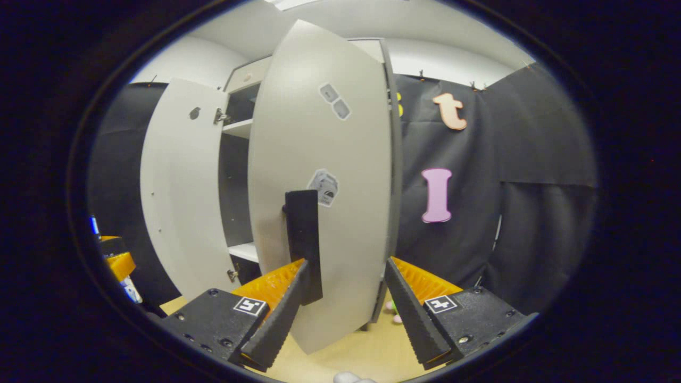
[request] Is pixel (x=431, y=166) farther from the camera than pixel (x=389, y=99)?
[reply] yes
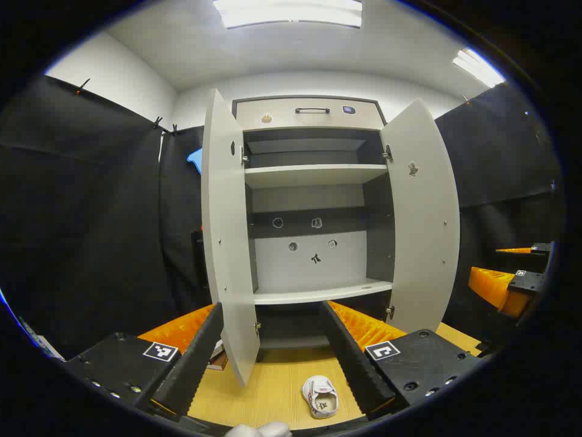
[request] Is pixel (x=148, y=115) farther from the camera than pixel (x=267, y=293)?
[reply] yes
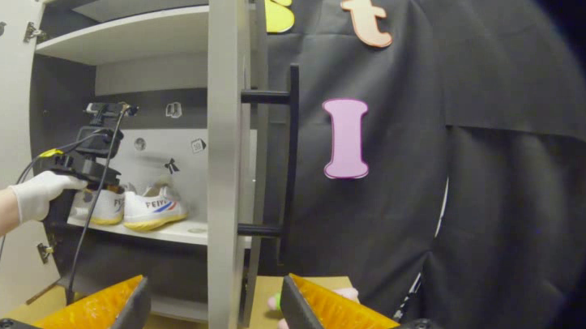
[request] Is pixel (x=399, y=56) farther from the camera than pixel (x=115, y=241)?
[reply] yes
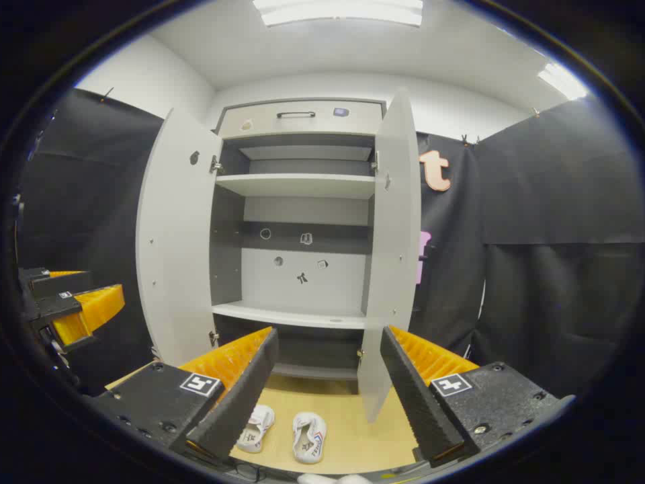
[request] Is pixel (x=413, y=137) farther from the camera than pixel (x=247, y=185)?
[reply] no
